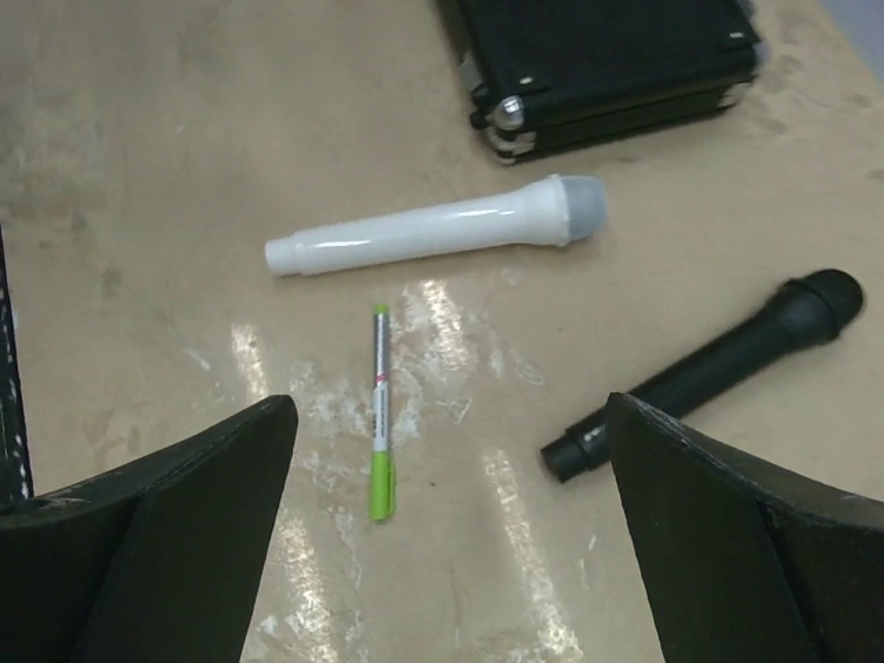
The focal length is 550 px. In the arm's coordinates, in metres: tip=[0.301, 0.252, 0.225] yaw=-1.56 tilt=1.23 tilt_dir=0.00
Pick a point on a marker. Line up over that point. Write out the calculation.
Marker: pixel (381, 500)
Spot straight below the gripper: (445, 480)
Error right in the picture: about -0.038 m
Error up in the picture: about -0.014 m
Picture right, in the arm's axes = (cos(yaw), sin(yaw)) = (cos(-1.56), sin(-1.56)) = (0.011, -1.000)
Picture up, in the arm's axes = (-sin(yaw), cos(yaw)) = (1.000, 0.011)
Move = error right * picture right + error up * picture up = -0.038 * (0.011, -1.000) + (-0.014) * (1.000, 0.011) = (-0.014, 0.038) m
Target = tip + move = (0.301, 0.252) + (-0.014, 0.038) = (0.287, 0.290) m
Length of the move = sqrt((-0.014)^2 + 0.038^2) = 0.040 m
Lined up to begin with (within 0.02 m)? 0.040 >= 0.02, so no
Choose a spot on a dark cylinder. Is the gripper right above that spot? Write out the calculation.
Dark cylinder: pixel (808, 311)
Spot straight below the gripper: (445, 480)
Error right in the picture: about 0.228 m
Error up in the picture: about 0.098 m
Picture right, in the arm's axes = (cos(yaw), sin(yaw)) = (cos(-1.56), sin(-1.56)) = (0.011, -1.000)
Picture up, in the arm's axes = (-sin(yaw), cos(yaw)) = (1.000, 0.011)
Move = error right * picture right + error up * picture up = 0.228 * (0.011, -1.000) + 0.098 * (1.000, 0.011) = (0.101, -0.227) m
Target = tip + move = (0.301, 0.252) + (0.101, -0.227) = (0.402, 0.025) m
Length of the move = sqrt(0.101^2 + (-0.227)^2) = 0.248 m
Lined up (within 0.02 m)? 0.248 >= 0.02, so no
